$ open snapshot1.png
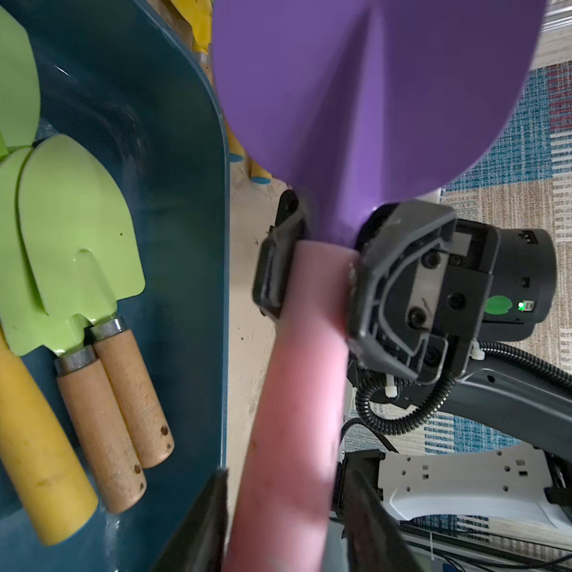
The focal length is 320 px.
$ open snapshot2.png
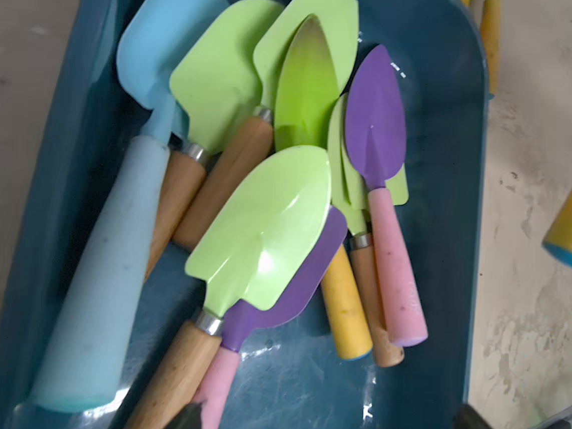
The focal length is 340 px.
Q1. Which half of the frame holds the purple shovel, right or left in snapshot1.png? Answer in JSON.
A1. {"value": "right"}

